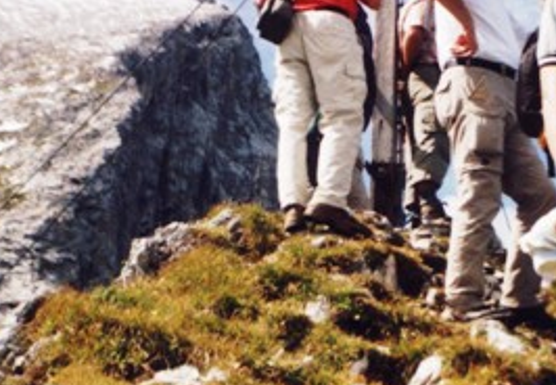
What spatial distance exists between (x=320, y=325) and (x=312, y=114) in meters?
3.00

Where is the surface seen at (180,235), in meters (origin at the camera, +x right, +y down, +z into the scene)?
(-1.25, 0.56, 11.12)

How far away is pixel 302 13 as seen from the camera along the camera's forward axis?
10413 mm

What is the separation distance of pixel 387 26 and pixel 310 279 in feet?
18.2

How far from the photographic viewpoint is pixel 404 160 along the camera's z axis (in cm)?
1404

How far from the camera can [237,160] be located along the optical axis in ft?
199

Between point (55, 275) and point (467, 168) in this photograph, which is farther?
point (55, 275)

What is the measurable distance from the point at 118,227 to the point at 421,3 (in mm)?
33486

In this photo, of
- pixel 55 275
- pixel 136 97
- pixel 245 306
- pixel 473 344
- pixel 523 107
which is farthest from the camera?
pixel 136 97

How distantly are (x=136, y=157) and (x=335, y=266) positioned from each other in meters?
39.8

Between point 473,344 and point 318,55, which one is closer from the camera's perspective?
point 473,344

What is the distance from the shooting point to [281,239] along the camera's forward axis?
11.0m

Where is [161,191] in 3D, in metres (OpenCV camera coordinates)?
(-6.93, -0.06, 51.53)

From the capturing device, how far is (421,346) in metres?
8.25

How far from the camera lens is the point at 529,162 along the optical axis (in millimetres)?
8671

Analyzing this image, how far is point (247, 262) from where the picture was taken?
10.5 meters

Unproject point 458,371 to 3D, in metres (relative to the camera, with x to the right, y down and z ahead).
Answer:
(1.66, 1.64, 7.62)

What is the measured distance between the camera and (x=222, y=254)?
34.2 ft

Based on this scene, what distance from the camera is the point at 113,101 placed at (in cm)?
5101

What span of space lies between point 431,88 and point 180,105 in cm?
4613

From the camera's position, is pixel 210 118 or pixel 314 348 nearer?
pixel 314 348

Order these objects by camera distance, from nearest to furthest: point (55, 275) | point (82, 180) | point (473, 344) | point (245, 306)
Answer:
point (473, 344) → point (245, 306) → point (55, 275) → point (82, 180)

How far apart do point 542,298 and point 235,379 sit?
3.32 m
